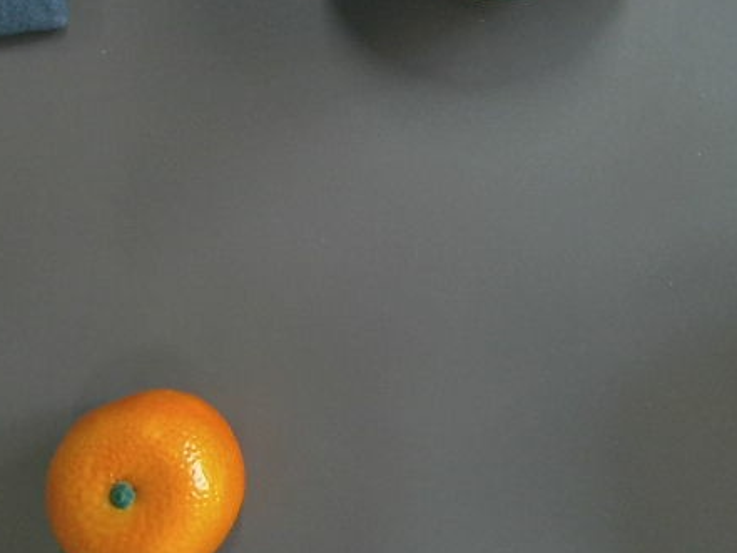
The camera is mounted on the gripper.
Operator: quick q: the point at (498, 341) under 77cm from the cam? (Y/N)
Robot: Y
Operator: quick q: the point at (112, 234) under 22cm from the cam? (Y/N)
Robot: N
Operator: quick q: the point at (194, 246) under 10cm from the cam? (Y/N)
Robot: N
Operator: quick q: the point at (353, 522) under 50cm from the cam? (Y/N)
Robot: Y
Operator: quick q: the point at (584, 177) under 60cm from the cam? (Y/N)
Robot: Y
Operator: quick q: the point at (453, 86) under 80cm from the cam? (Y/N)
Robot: Y
